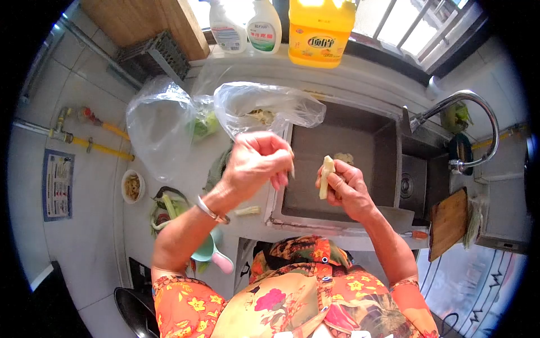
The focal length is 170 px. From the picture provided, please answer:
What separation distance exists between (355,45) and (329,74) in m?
0.189

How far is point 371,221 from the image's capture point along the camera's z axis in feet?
0.851

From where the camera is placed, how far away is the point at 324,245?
0.389m

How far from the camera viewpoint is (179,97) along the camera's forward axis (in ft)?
1.044

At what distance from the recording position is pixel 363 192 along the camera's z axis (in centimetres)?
25.7

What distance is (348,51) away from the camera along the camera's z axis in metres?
0.470

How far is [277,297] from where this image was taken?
0.197 m

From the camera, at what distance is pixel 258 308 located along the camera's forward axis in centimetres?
18.4

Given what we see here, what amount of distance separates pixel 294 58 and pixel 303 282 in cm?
51.3

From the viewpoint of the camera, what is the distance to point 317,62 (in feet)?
1.248

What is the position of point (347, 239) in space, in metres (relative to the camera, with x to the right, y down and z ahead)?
(0.223, 0.186, 0.470)

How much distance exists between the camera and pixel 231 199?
0.693 ft

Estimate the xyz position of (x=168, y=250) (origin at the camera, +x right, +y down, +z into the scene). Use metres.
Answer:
(-0.160, 0.111, 0.214)

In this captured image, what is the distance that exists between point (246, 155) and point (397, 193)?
0.510m

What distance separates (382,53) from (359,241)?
667 millimetres

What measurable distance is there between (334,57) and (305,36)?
101 mm

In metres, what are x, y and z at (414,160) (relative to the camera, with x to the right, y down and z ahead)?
(0.675, -0.081, 0.627)

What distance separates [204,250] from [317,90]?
1.898 ft
